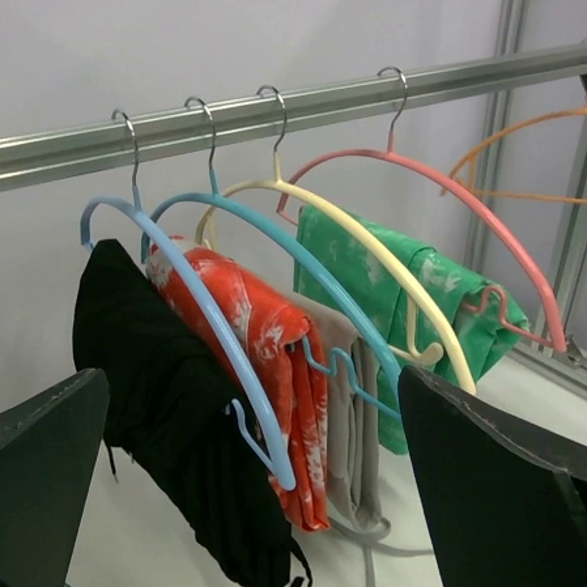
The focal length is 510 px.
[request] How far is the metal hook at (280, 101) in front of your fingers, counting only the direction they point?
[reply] About 32.1 cm
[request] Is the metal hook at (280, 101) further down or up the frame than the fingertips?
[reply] Up
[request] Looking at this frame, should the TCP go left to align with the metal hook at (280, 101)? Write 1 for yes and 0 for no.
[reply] 0
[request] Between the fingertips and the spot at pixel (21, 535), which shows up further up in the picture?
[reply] The fingertips
